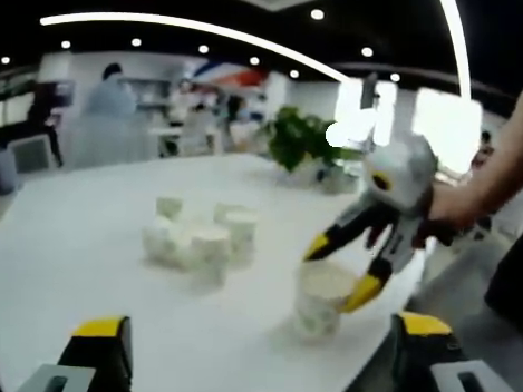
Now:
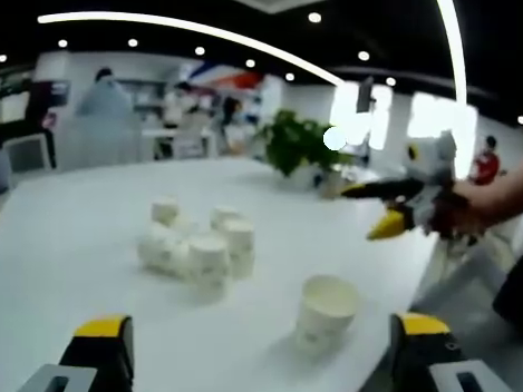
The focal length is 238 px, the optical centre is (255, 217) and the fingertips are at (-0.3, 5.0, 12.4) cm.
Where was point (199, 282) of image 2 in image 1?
[201, 271]
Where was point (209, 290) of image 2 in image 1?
[210, 278]
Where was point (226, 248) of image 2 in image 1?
[228, 238]
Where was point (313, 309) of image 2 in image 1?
[311, 294]
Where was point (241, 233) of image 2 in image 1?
[243, 224]
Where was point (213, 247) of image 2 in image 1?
[215, 238]
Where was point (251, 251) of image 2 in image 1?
[252, 241]
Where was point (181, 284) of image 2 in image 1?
[184, 274]
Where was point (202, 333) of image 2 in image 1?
[203, 320]
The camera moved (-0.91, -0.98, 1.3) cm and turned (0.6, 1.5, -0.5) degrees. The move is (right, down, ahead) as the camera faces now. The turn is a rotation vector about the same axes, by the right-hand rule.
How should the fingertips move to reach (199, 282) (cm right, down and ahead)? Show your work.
Same point in image 1: (201, 271)
Lens distortion: small
With the camera's turn undone = (201, 271) rotated by (-0.6, -1.5, 0.5) degrees = (194, 273)
Shift in y = 273 - 282 = -9 px, too small to triangulate
Estimated depth ≈ 30.3 cm
Right of the camera ≈ -7.6 cm
Down from the camera ≈ 8.7 cm
Offset = (right, down, depth) - fingertips = (-7.6, 8.7, 30.3) - (-0.3, 5.0, 12.4) = (-7.3, 3.7, 17.9) cm
If I closed now, would that point be between the fingertips? no
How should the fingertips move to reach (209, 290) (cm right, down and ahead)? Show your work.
Same point in image 1: (210, 278)
Lens distortion: small
With the camera's turn undone = (210, 278) rotated by (-0.6, -1.5, 0.5) degrees = (203, 281)
Shift in y = 281 - 290 = -9 px, too small to triangulate
Estimated depth ≈ 30.7 cm
Right of the camera ≈ -6.3 cm
Down from the camera ≈ 9.9 cm
Offset = (right, down, depth) - fingertips = (-6.3, 9.9, 30.7) - (-0.3, 5.0, 12.4) = (-6.0, 4.9, 18.3) cm
If I closed now, would that point be between the fingertips? no
